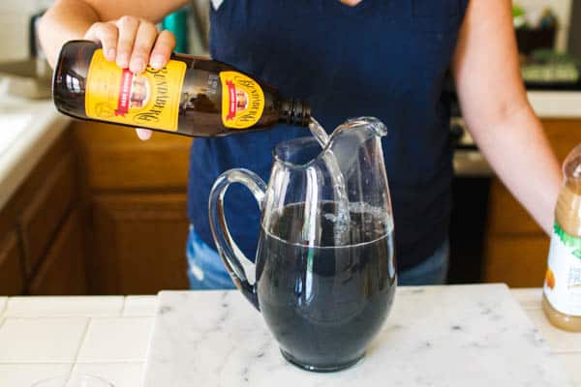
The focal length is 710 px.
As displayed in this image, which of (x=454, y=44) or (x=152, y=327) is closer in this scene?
(x=152, y=327)

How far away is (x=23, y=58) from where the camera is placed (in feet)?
6.93

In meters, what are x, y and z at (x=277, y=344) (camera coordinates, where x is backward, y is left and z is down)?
(-0.66, 0.01, 0.14)

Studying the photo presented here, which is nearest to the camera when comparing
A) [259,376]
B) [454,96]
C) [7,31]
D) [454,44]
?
[259,376]

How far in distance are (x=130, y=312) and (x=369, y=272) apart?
0.30m

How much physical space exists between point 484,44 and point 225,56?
0.35 m

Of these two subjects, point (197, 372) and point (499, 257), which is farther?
point (499, 257)

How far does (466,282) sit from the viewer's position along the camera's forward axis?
1895mm

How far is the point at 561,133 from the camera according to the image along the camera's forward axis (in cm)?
176

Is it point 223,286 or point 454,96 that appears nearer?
point 223,286

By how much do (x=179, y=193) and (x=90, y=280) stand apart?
35cm

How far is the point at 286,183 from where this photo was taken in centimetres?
59

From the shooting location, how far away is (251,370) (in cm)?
62

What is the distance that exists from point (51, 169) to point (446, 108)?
3.28 feet

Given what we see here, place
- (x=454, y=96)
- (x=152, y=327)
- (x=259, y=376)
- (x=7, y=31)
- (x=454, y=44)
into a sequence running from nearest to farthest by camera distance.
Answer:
(x=259, y=376) → (x=152, y=327) → (x=454, y=44) → (x=454, y=96) → (x=7, y=31)

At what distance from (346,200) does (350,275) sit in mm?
61

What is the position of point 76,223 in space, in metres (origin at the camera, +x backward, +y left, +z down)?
(-1.83, 0.55, 0.08)

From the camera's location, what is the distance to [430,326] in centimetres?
69

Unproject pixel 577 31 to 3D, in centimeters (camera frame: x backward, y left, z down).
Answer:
(-209, -85, -48)

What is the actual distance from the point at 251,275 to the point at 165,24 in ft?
4.98

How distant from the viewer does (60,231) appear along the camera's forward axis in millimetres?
1719

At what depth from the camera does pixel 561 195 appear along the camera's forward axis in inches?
27.7

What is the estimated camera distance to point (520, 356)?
640 mm
